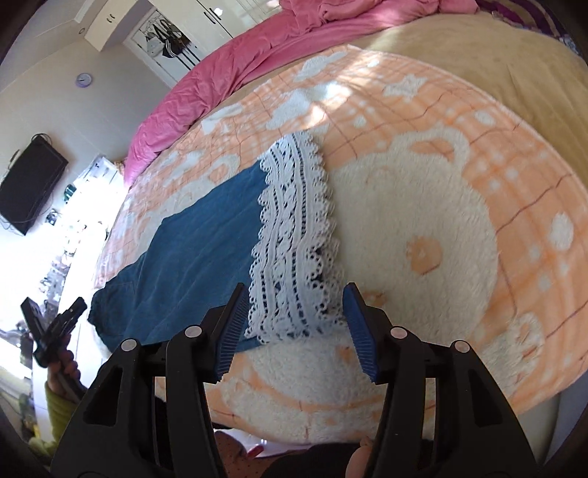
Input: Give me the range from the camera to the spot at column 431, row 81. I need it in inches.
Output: 7.9 inches
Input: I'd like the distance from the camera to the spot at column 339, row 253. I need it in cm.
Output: 15.7 centimeters
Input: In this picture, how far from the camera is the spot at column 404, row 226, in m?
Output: 0.140 meters
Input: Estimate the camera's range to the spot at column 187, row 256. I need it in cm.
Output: 26.0 centimeters
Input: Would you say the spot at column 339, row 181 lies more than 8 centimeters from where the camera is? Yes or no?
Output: yes
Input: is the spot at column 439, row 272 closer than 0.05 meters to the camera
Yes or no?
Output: no
